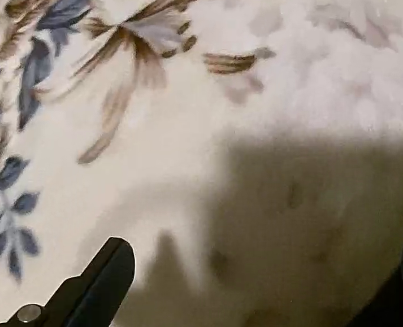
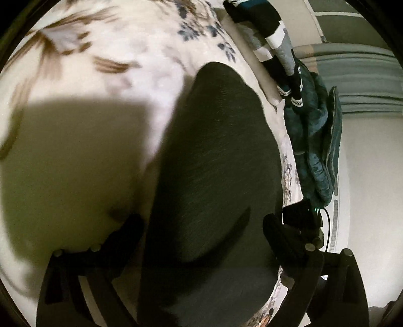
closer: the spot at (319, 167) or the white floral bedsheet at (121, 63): The white floral bedsheet at (121, 63).
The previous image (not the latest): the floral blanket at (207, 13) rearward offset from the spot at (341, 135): 0.034 m.
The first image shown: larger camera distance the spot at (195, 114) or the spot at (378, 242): The spot at (195, 114).
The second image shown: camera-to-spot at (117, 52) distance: 0.070 m.
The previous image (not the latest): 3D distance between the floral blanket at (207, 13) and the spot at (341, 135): 0.102 m.
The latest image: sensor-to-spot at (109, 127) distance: 0.075 m.
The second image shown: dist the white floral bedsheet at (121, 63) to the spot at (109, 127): 0.048 m.
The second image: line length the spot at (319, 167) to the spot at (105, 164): 0.850 m.
